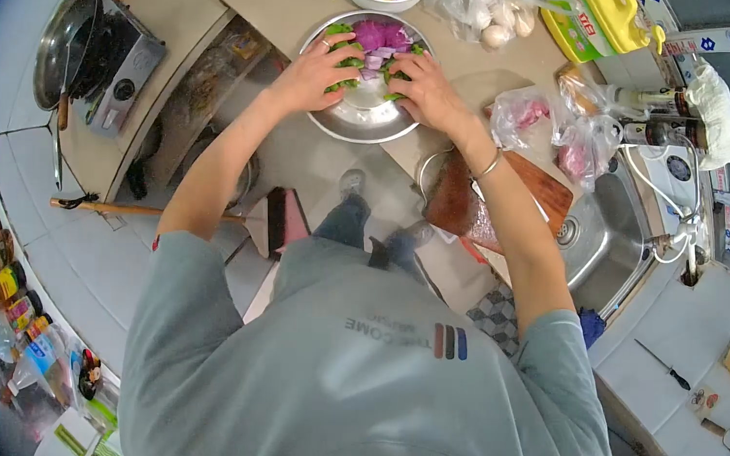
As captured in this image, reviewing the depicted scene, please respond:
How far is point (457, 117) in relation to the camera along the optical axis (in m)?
0.383

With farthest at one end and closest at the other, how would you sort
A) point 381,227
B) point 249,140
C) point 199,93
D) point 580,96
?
point 381,227
point 199,93
point 580,96
point 249,140

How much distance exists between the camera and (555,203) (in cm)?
48.9

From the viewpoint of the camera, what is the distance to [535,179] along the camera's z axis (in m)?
0.486

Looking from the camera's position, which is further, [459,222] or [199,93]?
[199,93]

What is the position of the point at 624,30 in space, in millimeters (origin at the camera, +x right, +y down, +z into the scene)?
(397, -315, 249)

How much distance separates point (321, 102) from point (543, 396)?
17.88 inches

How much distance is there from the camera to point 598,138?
0.470 meters

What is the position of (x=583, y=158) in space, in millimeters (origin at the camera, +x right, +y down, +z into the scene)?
(419, -136, 451)

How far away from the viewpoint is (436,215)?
52.2 centimetres

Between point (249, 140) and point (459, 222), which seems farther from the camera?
point (459, 222)

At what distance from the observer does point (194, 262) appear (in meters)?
0.252

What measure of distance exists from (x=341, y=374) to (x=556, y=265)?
0.918 ft

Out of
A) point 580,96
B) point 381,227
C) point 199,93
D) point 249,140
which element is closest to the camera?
point 249,140

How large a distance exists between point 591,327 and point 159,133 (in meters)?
1.558

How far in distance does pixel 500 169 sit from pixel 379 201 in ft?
3.217

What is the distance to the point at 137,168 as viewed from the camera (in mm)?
833

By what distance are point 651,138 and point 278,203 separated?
1329 mm

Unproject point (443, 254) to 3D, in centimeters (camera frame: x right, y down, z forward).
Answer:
(38.5, 13.1, 142.5)

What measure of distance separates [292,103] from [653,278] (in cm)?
107.6

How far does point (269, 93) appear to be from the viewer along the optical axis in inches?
14.75

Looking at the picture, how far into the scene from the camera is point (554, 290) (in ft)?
0.968
